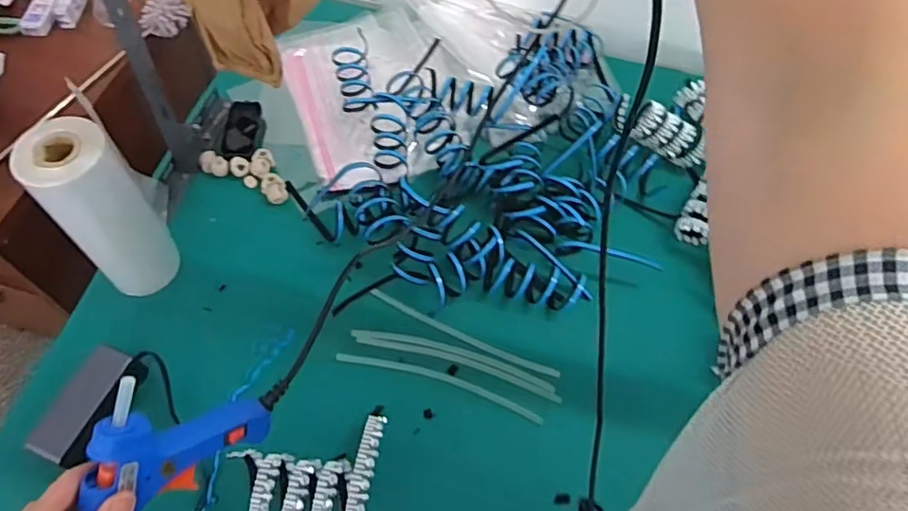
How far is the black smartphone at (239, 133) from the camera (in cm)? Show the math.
Edges: (250, 101), (238, 156)
Real size parallel to the image plane ≈ 9.0 cm
Apparent size = √((250 − 238)² + (156 − 101)²) = 56 px
Focal length ≈ 580 px
Depth = focal length × real size / apparent size = 580 × 9.0 / 56 = 93.2 cm
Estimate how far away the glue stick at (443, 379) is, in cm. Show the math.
Edges: (336, 354), (541, 417)
Real size parallel to the image plane ≈ 26.5 cm
Apparent size = √((541 − 336)² + (417 − 354)²) = 214 px
Depth = focal length × real size / apparent size = 580 × 26.5 / 214 = 71.8 cm
